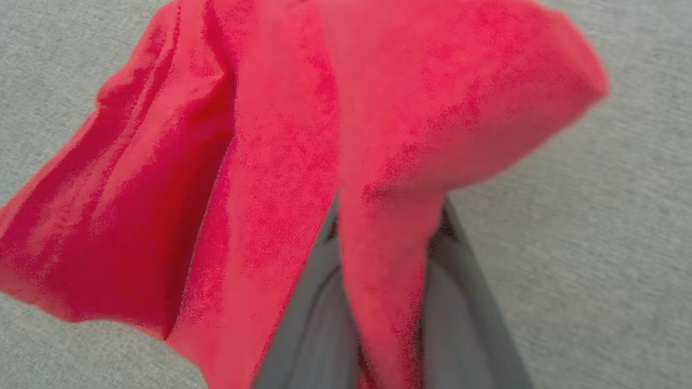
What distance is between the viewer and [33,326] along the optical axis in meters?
0.244

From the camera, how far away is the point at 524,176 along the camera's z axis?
200mm

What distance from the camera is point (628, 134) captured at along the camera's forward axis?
196mm

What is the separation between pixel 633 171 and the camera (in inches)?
7.56

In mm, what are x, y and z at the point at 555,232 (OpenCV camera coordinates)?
(84, 15, 193)

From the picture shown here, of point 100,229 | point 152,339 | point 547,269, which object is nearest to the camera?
point 100,229

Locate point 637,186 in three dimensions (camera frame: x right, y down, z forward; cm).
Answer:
(11.9, -0.3, 19.0)

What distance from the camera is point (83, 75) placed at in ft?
0.870

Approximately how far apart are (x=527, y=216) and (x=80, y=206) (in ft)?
0.531

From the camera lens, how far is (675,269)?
0.181 metres

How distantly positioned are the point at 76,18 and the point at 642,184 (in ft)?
0.998

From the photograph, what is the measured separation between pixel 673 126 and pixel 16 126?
1.061 feet

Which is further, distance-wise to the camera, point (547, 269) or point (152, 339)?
point (152, 339)

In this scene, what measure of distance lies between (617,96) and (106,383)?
0.843 feet

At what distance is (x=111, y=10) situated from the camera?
27.4cm

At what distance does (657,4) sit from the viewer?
210 mm

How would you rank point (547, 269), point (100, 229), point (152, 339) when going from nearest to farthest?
point (100, 229) → point (547, 269) → point (152, 339)

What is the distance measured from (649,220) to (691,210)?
1.7cm

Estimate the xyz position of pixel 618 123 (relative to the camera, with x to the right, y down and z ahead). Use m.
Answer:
(0.116, -0.030, 0.198)

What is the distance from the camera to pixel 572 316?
0.608ft

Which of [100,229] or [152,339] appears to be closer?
[100,229]

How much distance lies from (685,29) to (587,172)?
87 millimetres
